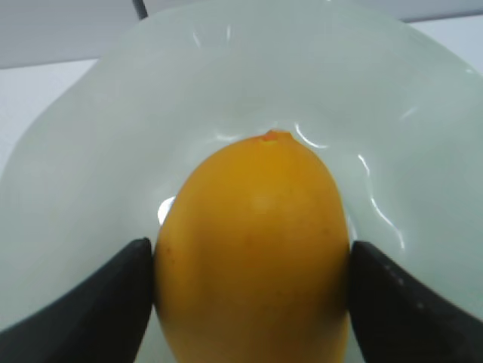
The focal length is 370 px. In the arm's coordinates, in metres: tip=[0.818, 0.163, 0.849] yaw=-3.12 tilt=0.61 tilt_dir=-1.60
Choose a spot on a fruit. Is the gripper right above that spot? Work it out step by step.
Fruit: at (252, 250)
Where the gripper would land: (249, 278)
Error right in the image ≈ -0.001 m
Error up in the image ≈ 0.008 m
Image right, in the arm's axes = (cos(yaw), sin(yaw)) = (cos(-3.12), sin(-3.12)) = (-1.000, -0.022)
Image up, in the arm's axes = (-sin(yaw), cos(yaw)) = (0.022, -1.000)
Move = error right × image right + error up × image up = -0.001 × (-1.000, -0.022) + 0.008 × (0.022, -1.000) = (0.001, -0.008) m
Goal = tip + move = (0.818, 0.163) + (0.001, -0.008) = (0.819, 0.155) m
Length of the move = √(0.001² + (-0.008)²) = 0.008 m
Lined up (within 0.02 m)? 0.008 < 0.02, so yes
